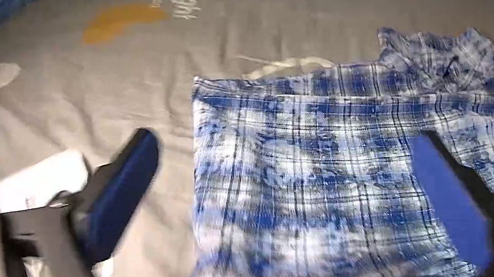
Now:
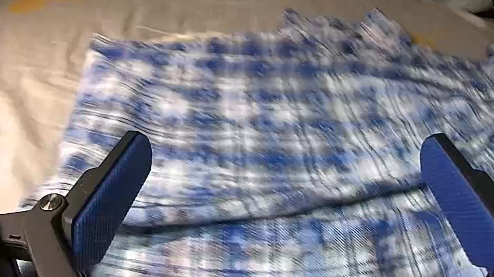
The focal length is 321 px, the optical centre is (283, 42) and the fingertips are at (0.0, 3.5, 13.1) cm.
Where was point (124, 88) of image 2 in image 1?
[246, 153]
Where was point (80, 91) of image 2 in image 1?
[198, 158]
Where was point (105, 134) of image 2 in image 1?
[239, 211]
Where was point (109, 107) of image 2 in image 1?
[237, 179]
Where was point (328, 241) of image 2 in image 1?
out of view
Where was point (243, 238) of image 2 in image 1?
out of view
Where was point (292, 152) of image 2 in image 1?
[411, 207]
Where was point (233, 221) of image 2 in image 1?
out of view
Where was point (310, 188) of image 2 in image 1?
[431, 250]
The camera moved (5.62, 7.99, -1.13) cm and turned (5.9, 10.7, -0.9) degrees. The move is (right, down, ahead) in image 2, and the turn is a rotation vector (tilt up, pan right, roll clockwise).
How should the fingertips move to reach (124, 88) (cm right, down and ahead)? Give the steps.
Match in image 1: (246, 153)
Lens distortion: large, but it mostly cancels out here
Corrected for the turn = (246, 153) rotated by (-5.9, -10.7, 0.9) degrees = (178, 196)
Parallax in y = 196 - 88 = 108 px
Pixels from centre = 196 - 42 = 154 px
Depth = (focal length × move down - pixels from centre × move ahead) / parallax = (321 × 7.99 - 154 × (-1.13)) / 108 = (2564.79 - (-174.02)) / 108 = 2738.81 / 108 = 25.4 cm
Right of the camera ≈ -13.9 cm
Down from the camera ≈ 4.1 cm
From the fingertips = (right, down, depth) - fingertips = (-13.9, 4.1, 25.4) - (0.0, 3.5, 13.1) = (-13.9, 0.6, 12.3) cm
Is that point where the fingertips would close? no
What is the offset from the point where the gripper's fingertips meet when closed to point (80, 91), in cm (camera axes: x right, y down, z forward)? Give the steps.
Match in image 1: (198, 158)
Lens distortion: large, but it mostly cancels out here
Corrected for the turn = (198, 158) rotated by (-5.9, -10.7, 0.9) degrees = (121, 205)
Parallax in y = 205 - 91 = 114 px
Pixels from centre = 205 - 42 = 163 px
Depth = (focal length × move down - pixels from centre × move ahead) / parallax = (321 × 7.99 - 163 × (-1.13)) / 114 = (2564.79 - (-184.19)) / 114 = 2748.98 / 114 = 24.1 cm
Right of the camera ≈ -18.0 cm
Down from the camera ≈ 4.4 cm
From the fingertips = (right, down, depth) - fingertips = (-18.0, 4.4, 24.1) - (0.0, 3.5, 13.1) = (-18.0, 0.9, 11.0) cm
Is that point where the fingertips would close? no
